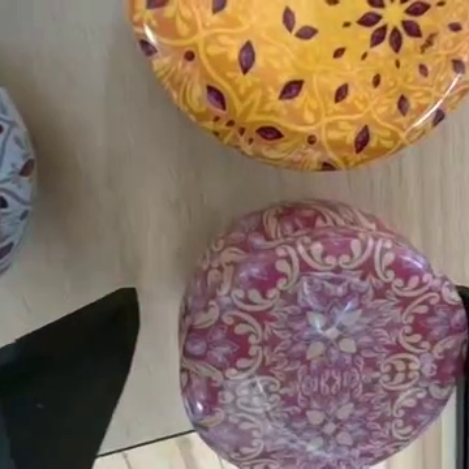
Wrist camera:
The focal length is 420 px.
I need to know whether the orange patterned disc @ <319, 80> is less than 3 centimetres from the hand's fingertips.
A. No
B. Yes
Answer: A.
